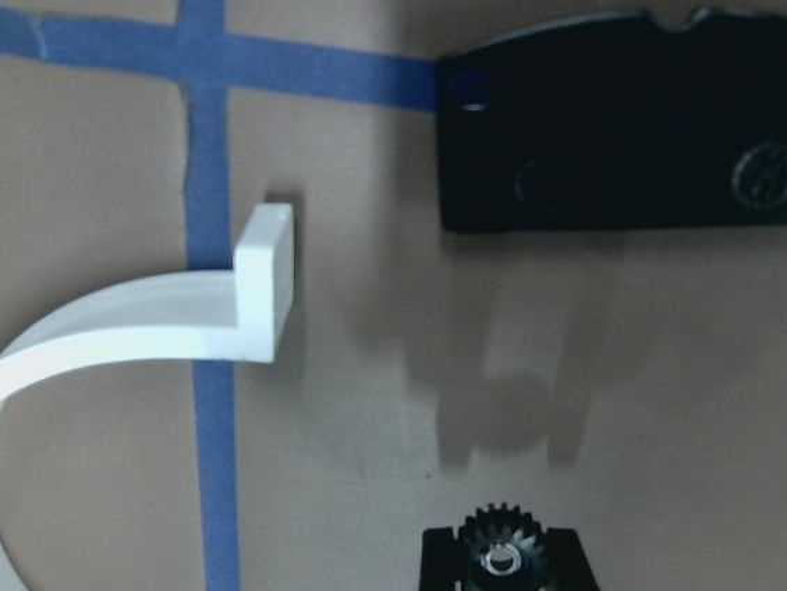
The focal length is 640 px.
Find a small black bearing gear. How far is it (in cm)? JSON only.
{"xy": [503, 540], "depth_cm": 14.4}
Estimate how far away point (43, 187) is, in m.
0.137
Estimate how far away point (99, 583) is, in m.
0.190
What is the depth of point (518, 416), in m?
0.166
